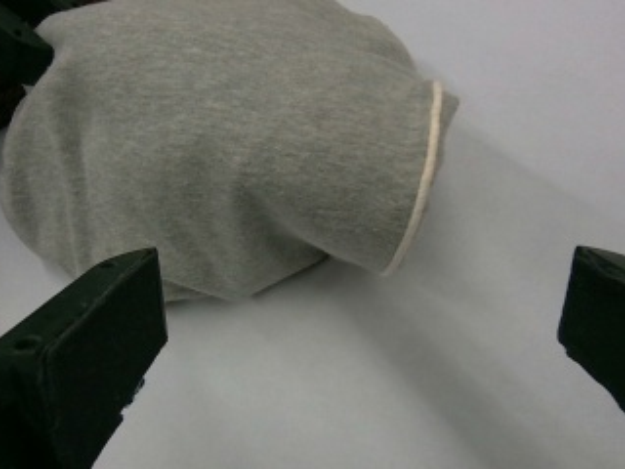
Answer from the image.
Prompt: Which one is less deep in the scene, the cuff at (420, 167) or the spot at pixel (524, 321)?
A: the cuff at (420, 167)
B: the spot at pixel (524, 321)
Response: A: the cuff at (420, 167)

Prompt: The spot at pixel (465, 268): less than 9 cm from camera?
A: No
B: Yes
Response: A: No

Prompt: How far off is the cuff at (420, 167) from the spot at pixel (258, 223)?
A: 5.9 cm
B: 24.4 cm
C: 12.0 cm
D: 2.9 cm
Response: A: 5.9 cm

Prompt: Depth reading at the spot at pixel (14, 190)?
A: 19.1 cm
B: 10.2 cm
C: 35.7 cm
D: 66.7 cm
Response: A: 19.1 cm

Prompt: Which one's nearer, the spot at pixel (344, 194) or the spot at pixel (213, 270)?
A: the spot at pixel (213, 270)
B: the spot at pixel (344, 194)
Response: B: the spot at pixel (344, 194)

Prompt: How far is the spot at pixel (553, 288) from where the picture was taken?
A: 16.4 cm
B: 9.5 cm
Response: A: 16.4 cm

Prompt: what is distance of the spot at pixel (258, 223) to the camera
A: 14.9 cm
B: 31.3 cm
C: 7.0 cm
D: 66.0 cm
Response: A: 14.9 cm

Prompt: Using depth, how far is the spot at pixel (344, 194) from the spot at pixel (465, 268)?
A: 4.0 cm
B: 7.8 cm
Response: B: 7.8 cm

